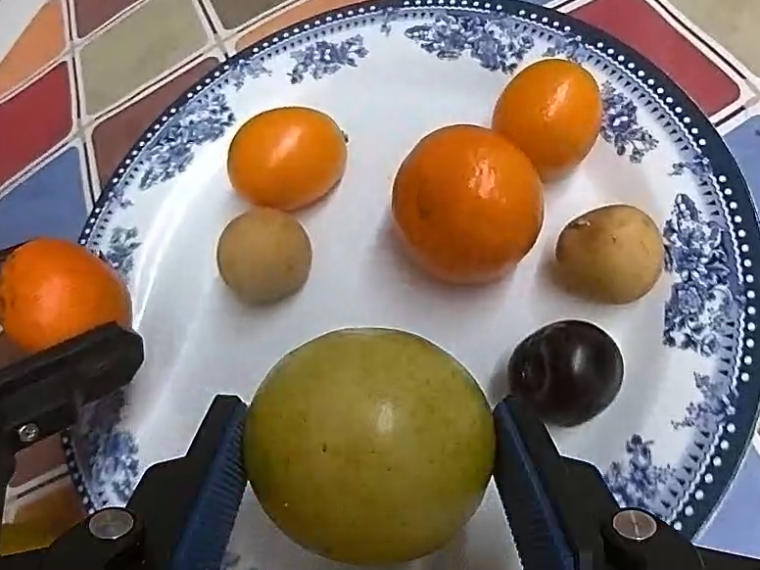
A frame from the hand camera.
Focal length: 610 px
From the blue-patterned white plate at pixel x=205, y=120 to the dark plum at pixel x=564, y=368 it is 15.4 centimeters.
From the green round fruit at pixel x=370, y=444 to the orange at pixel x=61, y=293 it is 8.7 centimeters.
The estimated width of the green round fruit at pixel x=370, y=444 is 4.6 centimeters.
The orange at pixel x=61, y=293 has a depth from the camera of 13.4 centimeters.
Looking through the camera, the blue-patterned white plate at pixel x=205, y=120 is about 21.4 centimeters away.
